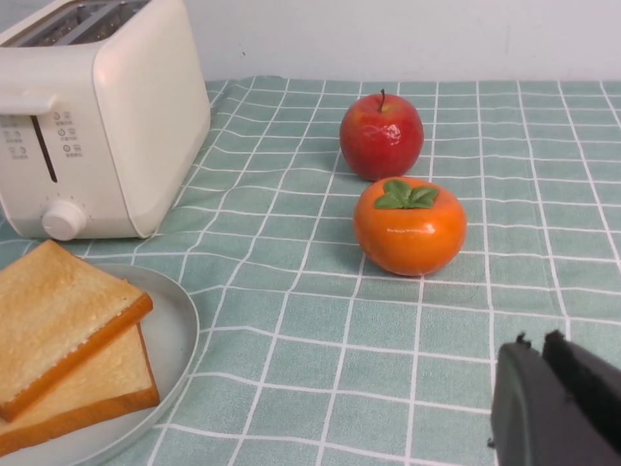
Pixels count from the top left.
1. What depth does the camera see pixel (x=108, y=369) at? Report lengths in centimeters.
around 37.4cm
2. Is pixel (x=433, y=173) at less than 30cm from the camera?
no
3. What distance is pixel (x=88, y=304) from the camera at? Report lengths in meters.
around 0.401m
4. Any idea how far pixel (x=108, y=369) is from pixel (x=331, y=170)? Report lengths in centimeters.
around 31.0cm
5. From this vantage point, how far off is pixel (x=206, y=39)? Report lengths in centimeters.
around 79.2cm
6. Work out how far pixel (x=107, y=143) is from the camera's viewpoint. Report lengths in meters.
around 0.439m
